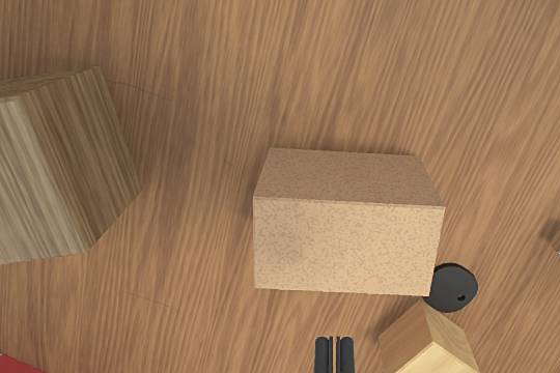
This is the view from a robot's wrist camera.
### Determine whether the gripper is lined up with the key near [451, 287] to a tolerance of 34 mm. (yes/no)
no

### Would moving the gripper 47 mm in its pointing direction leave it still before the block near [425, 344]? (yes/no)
yes

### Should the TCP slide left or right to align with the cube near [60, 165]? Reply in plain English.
Left, I think.

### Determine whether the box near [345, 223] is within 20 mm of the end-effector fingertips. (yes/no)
no

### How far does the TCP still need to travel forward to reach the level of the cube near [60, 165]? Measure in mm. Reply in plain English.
44 mm.

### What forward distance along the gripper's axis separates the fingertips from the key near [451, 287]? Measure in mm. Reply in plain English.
93 mm forward.

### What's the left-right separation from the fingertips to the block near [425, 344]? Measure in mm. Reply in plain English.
It's 41 mm right.

